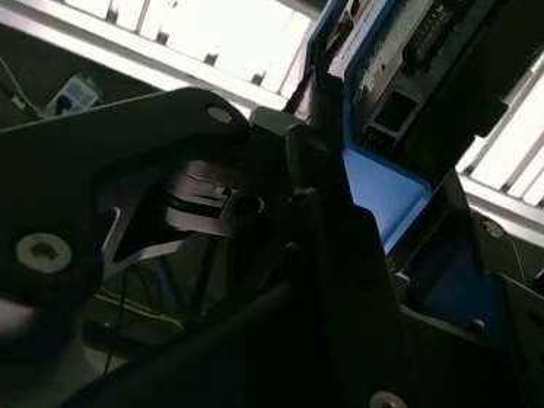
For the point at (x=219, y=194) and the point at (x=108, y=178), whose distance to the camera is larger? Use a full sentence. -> Seen from the camera, of the point at (x=219, y=194) and the point at (x=108, y=178) the further one is the point at (x=219, y=194).
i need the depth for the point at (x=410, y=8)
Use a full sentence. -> Relative to the camera, the point at (x=410, y=8) sits at a depth of 13 cm.
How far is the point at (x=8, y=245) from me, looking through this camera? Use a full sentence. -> The z-distance from the camera to the point at (x=8, y=245) is 7 cm.
